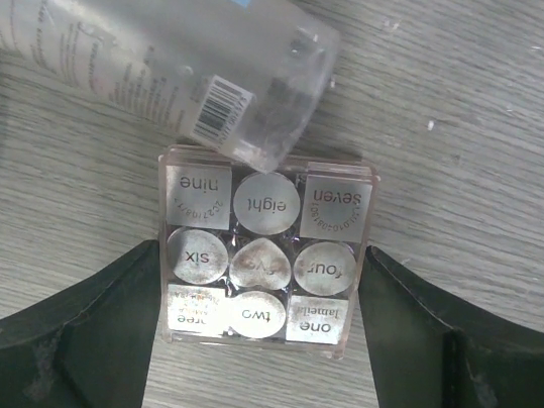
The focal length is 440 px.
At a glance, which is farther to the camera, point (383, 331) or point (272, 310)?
point (272, 310)

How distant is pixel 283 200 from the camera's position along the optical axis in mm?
129

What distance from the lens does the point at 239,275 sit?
0.138 m

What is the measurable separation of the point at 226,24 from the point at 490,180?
101 mm

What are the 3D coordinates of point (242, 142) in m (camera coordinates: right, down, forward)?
(-0.007, -0.015, 0.110)

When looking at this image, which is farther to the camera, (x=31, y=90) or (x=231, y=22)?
(x=31, y=90)

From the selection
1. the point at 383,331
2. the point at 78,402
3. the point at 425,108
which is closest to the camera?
the point at 78,402

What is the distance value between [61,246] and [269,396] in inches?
4.00

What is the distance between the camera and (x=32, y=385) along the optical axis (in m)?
0.065

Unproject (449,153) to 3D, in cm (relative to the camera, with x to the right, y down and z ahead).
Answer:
(5.7, -1.6, 14.1)

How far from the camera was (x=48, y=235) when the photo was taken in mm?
149

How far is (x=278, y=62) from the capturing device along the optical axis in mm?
101

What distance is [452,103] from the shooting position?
0.135 metres

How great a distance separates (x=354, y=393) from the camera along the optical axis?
0.181 meters

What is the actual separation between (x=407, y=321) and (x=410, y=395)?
0.016m

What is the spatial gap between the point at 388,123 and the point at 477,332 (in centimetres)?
7.8

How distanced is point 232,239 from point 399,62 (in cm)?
7.3

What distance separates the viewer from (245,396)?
180 millimetres

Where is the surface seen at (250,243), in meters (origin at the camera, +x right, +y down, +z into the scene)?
(-0.006, 0.012, 0.134)

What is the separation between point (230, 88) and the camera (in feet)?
0.333

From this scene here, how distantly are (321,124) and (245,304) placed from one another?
62mm

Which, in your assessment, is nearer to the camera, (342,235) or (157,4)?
(157,4)

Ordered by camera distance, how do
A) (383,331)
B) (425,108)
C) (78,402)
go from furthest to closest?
(425,108) > (383,331) > (78,402)
